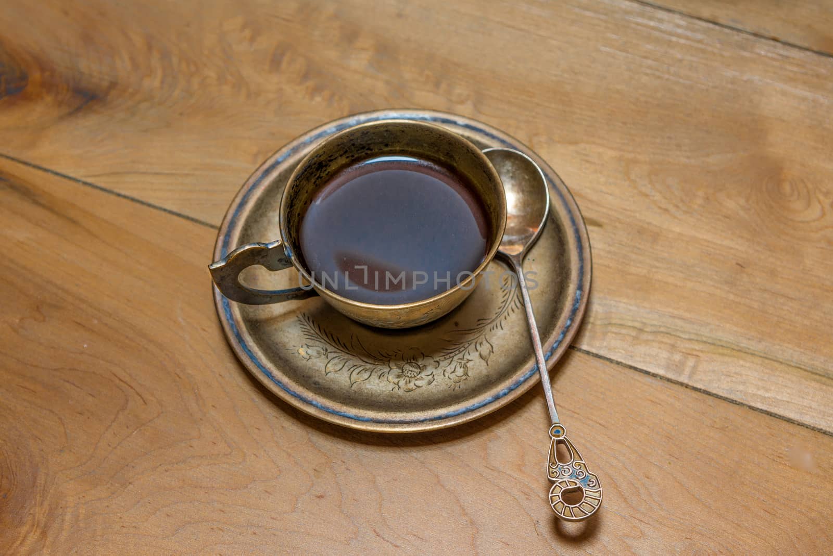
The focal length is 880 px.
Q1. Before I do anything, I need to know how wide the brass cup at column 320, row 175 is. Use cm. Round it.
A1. Roughly 6 cm.

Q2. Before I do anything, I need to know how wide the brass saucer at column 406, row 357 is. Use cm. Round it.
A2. Roughly 11 cm.

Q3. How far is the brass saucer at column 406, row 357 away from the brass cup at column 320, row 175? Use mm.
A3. 61 mm

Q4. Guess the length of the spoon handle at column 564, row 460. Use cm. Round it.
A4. I make the spoon handle at column 564, row 460 about 8 cm.

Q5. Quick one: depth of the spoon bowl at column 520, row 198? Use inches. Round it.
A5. Depth: 11 in.

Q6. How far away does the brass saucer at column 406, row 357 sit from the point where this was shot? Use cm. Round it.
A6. Close to 26 cm.

